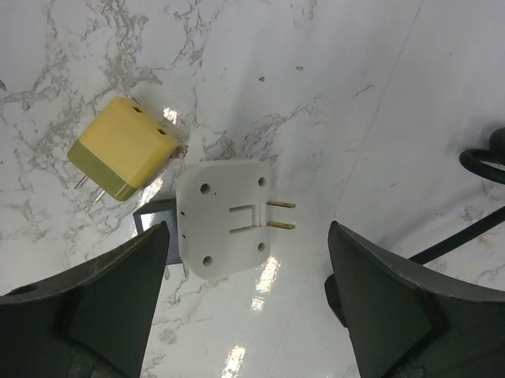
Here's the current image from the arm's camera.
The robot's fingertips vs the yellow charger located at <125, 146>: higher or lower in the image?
In the image, the robot's fingertips appear lower than the yellow charger located at <125, 146>.

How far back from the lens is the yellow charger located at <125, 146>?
Roughly 163 mm from the viewpoint.

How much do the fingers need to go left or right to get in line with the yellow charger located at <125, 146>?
For the yellow charger located at <125, 146>: 65 mm left.

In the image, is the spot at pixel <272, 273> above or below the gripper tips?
In the image, the spot at pixel <272, 273> is below the gripper tips.

